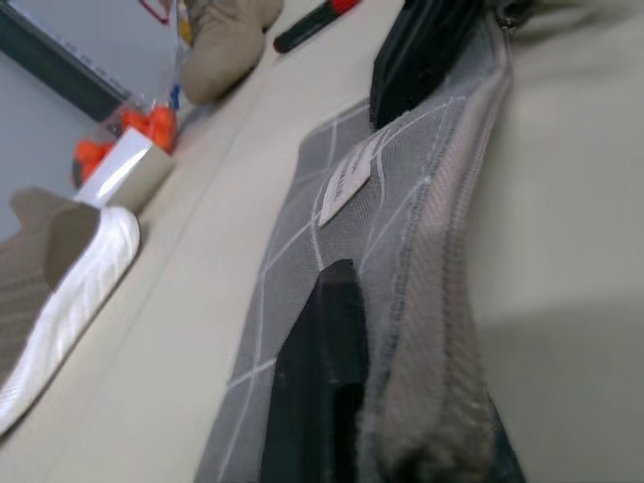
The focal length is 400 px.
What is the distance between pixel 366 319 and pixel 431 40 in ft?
0.445

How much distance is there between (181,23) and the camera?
1.657 feet

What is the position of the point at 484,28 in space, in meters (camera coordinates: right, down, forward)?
(0.065, -0.086, 0.157)

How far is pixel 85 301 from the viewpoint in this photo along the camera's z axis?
35.1 centimetres

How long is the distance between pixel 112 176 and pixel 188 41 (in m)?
0.206

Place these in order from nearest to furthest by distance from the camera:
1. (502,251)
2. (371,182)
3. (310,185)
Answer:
(502,251), (371,182), (310,185)

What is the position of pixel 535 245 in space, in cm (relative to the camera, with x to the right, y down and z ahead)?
(5.2, 0.0, 9.6)

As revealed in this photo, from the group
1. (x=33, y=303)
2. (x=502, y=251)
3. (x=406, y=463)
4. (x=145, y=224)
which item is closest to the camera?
(x=406, y=463)

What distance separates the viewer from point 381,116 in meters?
0.178

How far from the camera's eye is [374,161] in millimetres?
132

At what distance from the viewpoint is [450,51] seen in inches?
6.39

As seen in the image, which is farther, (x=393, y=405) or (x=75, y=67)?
(x=75, y=67)

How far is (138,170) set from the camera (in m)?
0.435

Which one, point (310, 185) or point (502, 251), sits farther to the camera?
point (310, 185)

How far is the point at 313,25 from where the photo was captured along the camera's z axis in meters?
0.389

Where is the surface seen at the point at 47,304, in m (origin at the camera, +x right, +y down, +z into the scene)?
(-0.236, 0.053, 0.339)

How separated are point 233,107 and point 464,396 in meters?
0.445

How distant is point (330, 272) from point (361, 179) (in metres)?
0.058

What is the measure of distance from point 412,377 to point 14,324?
15.06 inches

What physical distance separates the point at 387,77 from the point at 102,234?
1.006 feet

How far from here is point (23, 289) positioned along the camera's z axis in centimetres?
33.1

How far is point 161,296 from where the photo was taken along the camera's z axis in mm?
273

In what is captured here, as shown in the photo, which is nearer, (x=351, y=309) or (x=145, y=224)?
(x=351, y=309)
